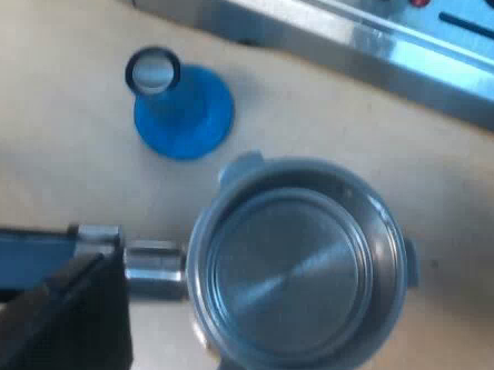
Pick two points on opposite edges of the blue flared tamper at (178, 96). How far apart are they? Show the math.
Real span ≈ 4.9 cm
Opposite edges: (153, 150), (194, 64)
Span in the image = √((194 - 153)² + (150 - 64)²) = 95 px
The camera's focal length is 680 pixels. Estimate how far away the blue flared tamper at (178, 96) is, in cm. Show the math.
Distance from the camera = focal length × real span / span in the image = 680 × 4.9 / 95 = 35.1 cm
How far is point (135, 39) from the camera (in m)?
0.369
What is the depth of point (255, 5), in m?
0.323
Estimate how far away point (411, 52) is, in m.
0.314
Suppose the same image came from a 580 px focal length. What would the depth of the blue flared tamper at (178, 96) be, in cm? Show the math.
Distance from the camera = focal length × real span / span in the image = 580 × 4.9 / 95 = 29.9 cm
